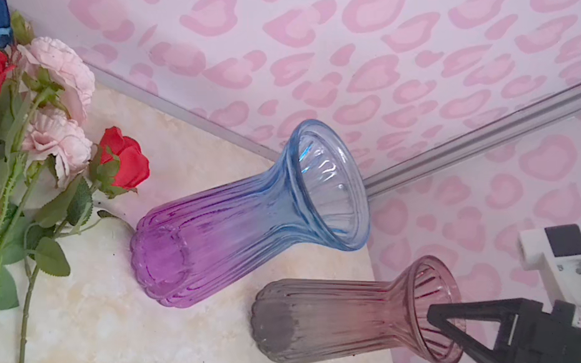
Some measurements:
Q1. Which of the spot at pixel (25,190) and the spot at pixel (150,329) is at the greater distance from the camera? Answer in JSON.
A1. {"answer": "spot at pixel (150,329)"}

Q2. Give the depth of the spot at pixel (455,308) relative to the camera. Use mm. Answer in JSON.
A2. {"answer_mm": 450}

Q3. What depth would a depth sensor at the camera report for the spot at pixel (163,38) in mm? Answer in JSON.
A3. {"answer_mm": 488}

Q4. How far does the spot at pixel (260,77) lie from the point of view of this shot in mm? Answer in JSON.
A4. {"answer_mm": 592}

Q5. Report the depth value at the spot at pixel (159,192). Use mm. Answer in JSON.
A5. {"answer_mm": 480}

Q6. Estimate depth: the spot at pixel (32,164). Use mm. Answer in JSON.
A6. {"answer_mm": 333}

